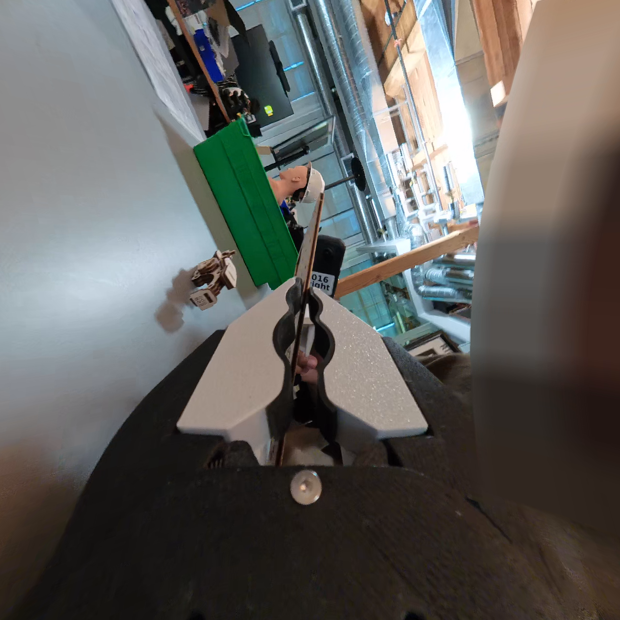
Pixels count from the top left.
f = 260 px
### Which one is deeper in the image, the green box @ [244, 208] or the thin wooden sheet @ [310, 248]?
green box

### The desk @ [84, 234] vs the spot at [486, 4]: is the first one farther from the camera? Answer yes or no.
No.

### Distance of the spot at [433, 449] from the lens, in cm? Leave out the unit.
6

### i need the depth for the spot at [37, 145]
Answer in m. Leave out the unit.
0.13

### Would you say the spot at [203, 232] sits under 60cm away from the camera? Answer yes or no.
Yes.

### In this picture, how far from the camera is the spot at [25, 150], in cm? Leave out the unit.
12

